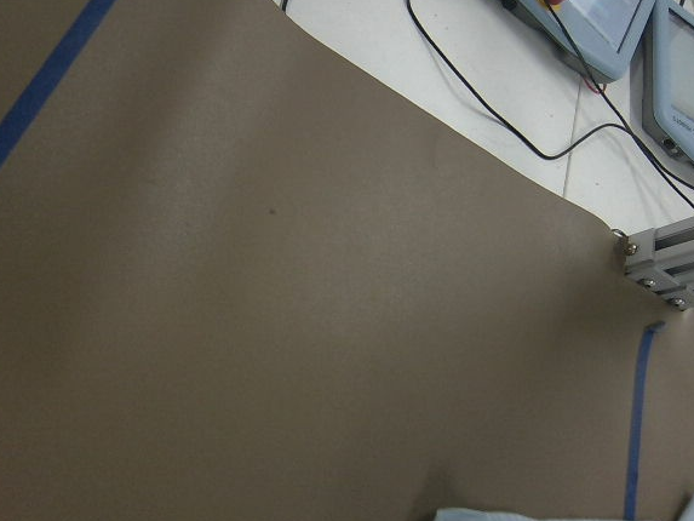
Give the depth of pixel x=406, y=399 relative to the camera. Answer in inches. It's about 11.7 in away.
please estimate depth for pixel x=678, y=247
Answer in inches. The depth is 14.6 in.
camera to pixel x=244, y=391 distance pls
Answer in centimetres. 25.7 cm.
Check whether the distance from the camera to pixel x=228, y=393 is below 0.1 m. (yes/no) No.
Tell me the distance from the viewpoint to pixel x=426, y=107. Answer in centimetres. It's 51.2 cm away.
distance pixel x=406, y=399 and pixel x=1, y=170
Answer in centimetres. Looks like 21.8 cm.
